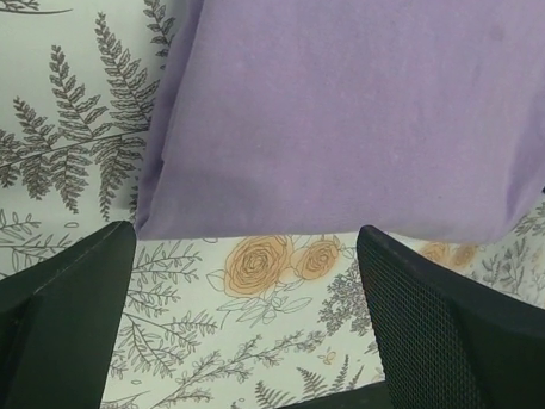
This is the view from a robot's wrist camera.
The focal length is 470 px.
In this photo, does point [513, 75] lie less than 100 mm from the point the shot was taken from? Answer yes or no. No
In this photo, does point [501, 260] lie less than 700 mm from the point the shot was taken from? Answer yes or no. Yes
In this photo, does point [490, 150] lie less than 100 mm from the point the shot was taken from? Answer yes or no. No
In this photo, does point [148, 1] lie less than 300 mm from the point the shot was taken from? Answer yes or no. Yes
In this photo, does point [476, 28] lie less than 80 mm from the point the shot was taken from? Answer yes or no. No
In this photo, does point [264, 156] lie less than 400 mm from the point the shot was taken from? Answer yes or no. Yes
